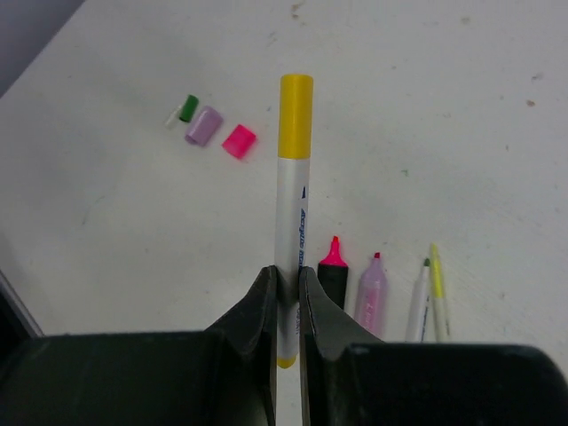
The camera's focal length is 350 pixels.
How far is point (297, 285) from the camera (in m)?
0.142
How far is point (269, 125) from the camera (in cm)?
37.1
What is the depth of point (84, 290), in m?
0.381
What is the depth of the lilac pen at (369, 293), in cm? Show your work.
True size ≈ 2.3 cm
Opposite edges: (358, 292), (385, 295)
Apparent size = sqrt((385 - 358)^2 + (295 - 292)^2) = 27 px
Distance from the camera = focal length * true size / apparent size = 350 * 2.3 / 27 = 29.8 cm
